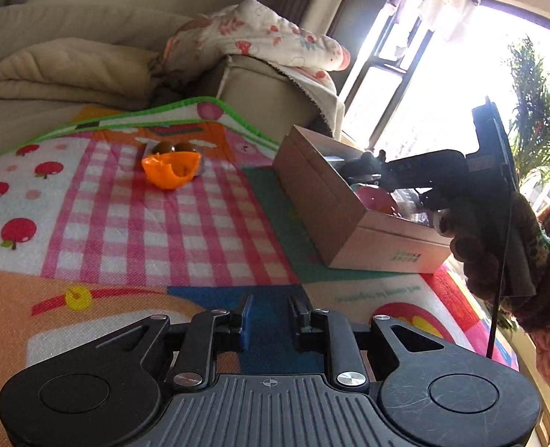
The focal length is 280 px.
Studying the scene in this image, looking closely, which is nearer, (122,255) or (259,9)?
(122,255)

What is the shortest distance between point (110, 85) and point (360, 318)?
2.016 ft

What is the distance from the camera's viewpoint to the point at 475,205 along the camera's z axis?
18.9 centimetres

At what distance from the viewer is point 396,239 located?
0.832 ft

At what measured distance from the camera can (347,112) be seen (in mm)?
3198

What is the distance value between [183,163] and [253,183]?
0.098m

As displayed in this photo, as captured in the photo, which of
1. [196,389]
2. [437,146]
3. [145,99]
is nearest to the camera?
[196,389]

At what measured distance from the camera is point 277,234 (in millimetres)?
264

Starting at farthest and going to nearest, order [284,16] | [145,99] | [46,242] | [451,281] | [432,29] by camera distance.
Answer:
[432,29] → [284,16] → [145,99] → [451,281] → [46,242]

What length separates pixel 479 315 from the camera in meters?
0.312

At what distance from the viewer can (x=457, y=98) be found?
6.280ft

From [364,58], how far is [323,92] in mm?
3195

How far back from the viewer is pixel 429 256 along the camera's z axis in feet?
0.979

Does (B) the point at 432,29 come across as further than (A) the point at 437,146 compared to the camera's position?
No

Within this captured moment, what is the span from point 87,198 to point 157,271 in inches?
3.65

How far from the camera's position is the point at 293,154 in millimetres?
338

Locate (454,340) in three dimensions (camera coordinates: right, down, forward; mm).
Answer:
(198, 126, 236)

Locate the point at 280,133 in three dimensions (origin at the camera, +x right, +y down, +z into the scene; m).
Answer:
(0.011, -0.169, 0.500)

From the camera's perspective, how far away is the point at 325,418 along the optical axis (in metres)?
0.047

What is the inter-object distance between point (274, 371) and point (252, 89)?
16.71 inches

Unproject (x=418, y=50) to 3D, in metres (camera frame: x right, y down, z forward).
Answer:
(1.467, -1.776, 2.140)

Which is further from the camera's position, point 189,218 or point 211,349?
point 189,218

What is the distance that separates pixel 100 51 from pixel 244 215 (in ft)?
1.909
